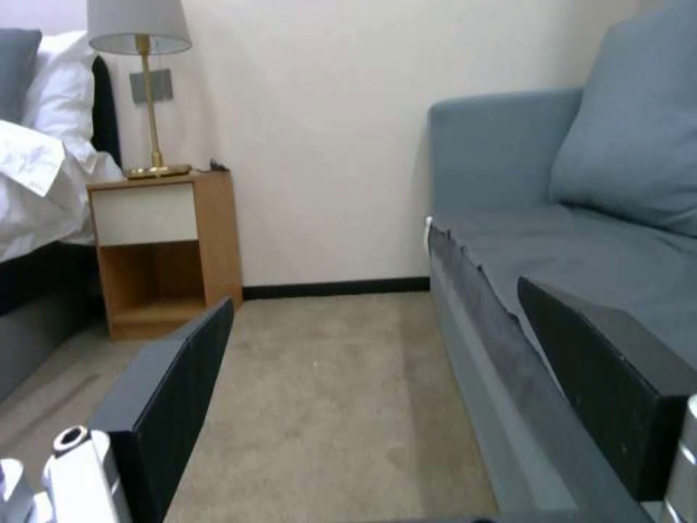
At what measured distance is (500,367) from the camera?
46.0cm

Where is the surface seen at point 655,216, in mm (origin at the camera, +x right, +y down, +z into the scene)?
(654, -67, 764)

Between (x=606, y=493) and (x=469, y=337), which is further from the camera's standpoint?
(x=469, y=337)

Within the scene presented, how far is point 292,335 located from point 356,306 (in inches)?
11.82

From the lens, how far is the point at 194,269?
5.062 feet

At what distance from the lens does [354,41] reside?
4.627 ft

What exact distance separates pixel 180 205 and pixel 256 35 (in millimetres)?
615

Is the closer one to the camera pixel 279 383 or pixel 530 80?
pixel 279 383

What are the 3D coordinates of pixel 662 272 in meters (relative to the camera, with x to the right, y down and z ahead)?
(0.466, 0.015, 0.532)

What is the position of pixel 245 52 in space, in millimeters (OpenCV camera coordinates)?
(-422, -626, 1448)

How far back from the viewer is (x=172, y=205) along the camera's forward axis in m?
1.215

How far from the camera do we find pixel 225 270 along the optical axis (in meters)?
1.428

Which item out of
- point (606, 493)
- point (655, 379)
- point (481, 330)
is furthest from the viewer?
point (481, 330)

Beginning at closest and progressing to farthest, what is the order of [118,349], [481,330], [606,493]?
[606,493], [481,330], [118,349]

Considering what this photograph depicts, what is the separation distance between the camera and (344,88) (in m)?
1.444

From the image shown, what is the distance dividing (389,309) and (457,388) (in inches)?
19.81

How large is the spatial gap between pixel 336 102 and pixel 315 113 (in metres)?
0.092

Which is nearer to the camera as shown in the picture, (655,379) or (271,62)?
(655,379)

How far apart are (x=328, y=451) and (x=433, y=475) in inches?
8.86

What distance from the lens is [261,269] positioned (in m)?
1.596

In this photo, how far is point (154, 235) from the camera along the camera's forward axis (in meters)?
1.236

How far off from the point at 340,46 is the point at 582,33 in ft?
3.023

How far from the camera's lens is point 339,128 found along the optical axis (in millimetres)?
1472
